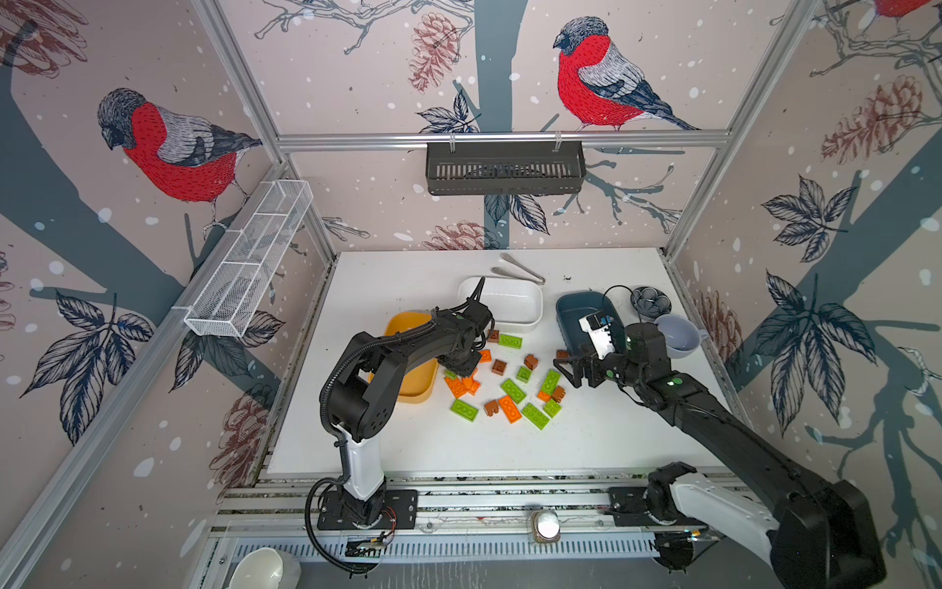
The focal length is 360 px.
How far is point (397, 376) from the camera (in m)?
0.497
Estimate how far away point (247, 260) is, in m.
0.801
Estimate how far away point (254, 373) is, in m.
0.884
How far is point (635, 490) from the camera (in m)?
0.761
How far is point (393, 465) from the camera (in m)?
0.816
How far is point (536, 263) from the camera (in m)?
1.218
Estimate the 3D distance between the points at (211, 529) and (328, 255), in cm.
80.8
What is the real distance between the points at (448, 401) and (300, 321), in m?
0.561
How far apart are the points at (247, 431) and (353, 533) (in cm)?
35.9
